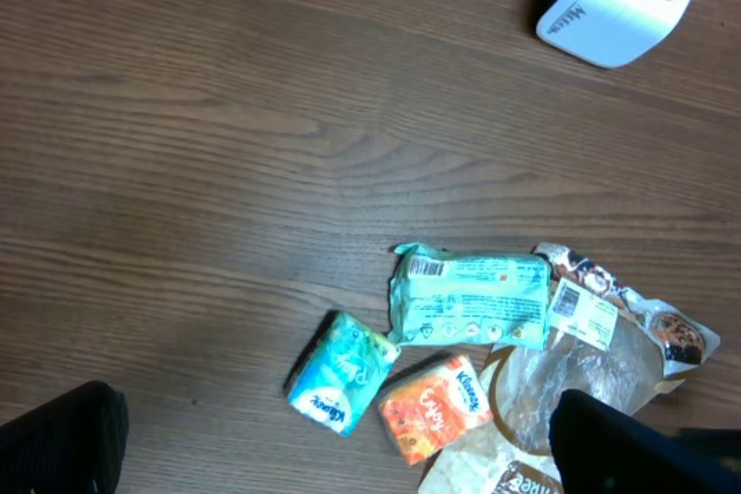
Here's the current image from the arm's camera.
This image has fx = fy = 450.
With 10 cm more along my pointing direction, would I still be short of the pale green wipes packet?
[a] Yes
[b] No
a
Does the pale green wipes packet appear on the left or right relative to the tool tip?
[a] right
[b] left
a
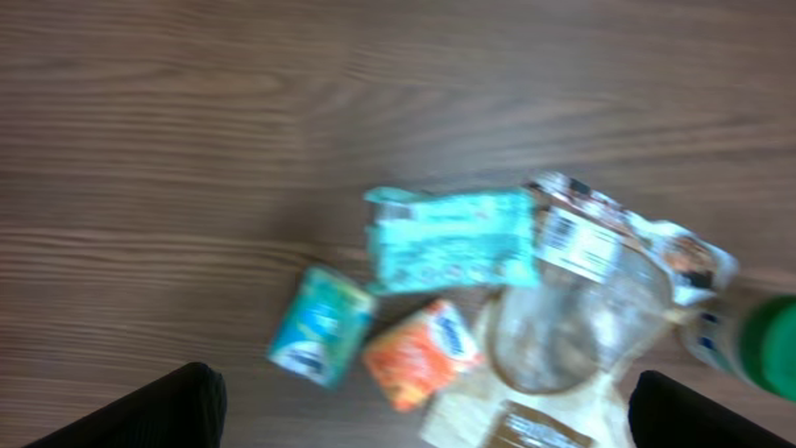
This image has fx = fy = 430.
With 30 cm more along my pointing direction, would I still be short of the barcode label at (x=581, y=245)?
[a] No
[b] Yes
a
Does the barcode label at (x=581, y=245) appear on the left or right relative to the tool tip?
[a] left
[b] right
b
